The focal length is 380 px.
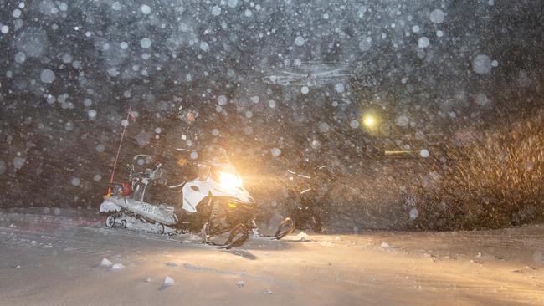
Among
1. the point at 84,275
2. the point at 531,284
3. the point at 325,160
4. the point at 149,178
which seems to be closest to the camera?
the point at 84,275

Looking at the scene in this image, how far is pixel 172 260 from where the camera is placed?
390 centimetres

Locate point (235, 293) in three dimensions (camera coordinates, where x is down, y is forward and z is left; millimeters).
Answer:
(1018, 2734, 264)

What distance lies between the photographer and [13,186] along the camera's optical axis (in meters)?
14.4

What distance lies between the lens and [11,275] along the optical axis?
2898 millimetres

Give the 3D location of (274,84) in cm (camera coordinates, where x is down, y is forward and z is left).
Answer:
(-217, 1185, -7)

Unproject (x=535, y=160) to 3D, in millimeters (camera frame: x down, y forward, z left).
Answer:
(198, 10492, -7335)

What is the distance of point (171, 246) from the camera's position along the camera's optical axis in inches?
211

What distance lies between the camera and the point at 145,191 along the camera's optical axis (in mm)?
7879

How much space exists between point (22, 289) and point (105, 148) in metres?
13.4

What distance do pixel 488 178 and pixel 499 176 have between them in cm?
32

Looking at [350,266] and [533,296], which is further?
[350,266]

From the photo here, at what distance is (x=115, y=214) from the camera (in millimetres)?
8102

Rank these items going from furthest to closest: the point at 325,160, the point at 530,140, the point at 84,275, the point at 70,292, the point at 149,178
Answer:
the point at 325,160 > the point at 530,140 > the point at 149,178 > the point at 84,275 > the point at 70,292

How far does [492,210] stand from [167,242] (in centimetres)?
995

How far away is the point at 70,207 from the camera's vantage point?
14.3 m

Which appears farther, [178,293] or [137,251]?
[137,251]

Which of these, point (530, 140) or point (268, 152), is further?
point (268, 152)

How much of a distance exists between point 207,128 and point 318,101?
4.61 m

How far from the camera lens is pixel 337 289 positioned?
3.05m

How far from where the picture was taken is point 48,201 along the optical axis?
46.9 ft

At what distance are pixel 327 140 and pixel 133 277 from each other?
11538mm

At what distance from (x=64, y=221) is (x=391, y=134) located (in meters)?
10.00
